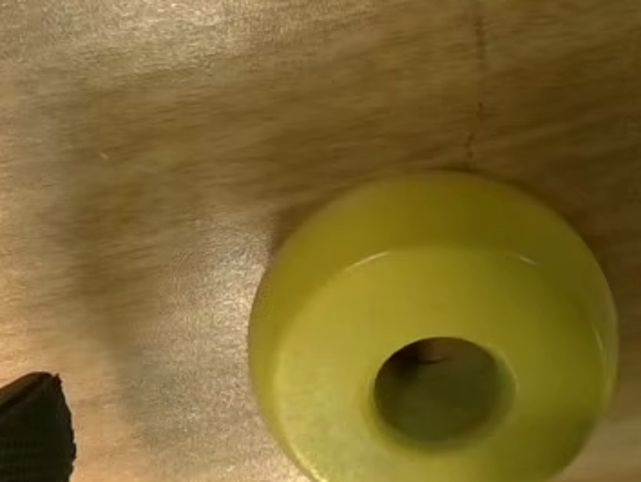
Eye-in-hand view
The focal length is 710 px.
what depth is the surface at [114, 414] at It's 11.9 centimeters away.
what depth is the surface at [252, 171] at It's 9.8 centimeters away.
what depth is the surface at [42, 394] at It's 8.2 centimeters away.
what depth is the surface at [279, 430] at It's 9.4 centimeters away.
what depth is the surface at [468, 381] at It's 9.6 centimeters away.
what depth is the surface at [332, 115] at It's 9.3 centimeters away.
